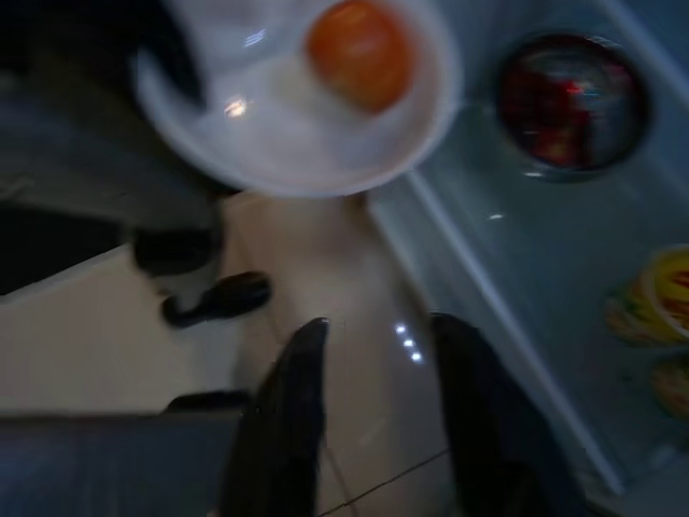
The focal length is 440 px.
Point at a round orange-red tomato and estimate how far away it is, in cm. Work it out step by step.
Position in the image: (357, 43)
Edge pixels: (330, 87), (397, 21)
Apparent span = sqrt((397 - 330)^2 + (87 - 21)^2) = 94 px
True span: about 5.2 cm
Distance from the camera = focal length * true span / apparent span = 440 * 5.2 / 94 = 24.3 cm
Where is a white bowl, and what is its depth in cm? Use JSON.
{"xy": [273, 134], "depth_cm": 27.1}
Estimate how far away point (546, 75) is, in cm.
48.6
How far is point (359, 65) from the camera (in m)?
0.25
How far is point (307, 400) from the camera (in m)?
0.08
